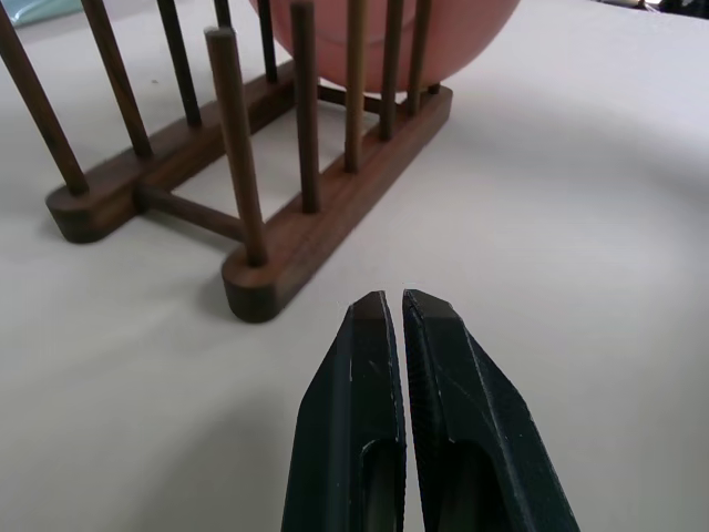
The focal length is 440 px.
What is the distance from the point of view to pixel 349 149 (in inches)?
7.84

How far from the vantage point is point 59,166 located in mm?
178

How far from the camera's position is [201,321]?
16.1 centimetres

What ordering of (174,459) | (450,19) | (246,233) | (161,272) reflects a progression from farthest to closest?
(450,19) > (161,272) > (246,233) > (174,459)

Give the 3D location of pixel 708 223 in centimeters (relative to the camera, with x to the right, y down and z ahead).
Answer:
(18.0, -2.3, 21.9)

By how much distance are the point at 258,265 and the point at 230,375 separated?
0.039m

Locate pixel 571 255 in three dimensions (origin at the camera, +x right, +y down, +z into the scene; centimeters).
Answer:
(9.8, -0.6, 19.6)

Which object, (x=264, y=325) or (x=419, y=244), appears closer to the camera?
(x=264, y=325)

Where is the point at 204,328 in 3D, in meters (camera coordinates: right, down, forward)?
(-0.054, 0.022, 0.158)

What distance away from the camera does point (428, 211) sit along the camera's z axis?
0.218 m

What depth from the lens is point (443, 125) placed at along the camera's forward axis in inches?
11.21

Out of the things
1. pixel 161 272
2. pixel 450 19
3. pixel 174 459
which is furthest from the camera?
pixel 450 19

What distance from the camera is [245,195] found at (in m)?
0.138

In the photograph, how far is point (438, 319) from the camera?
0.269 ft

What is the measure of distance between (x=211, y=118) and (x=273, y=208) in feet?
0.247

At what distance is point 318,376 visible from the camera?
73 millimetres

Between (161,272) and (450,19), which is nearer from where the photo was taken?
(161,272)

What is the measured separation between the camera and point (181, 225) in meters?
0.202

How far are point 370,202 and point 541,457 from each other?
0.164m

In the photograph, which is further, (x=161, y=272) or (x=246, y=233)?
(x=161, y=272)

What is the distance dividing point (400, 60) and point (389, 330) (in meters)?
0.205

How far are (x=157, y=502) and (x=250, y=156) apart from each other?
10.0cm

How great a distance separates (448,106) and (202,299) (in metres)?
0.202
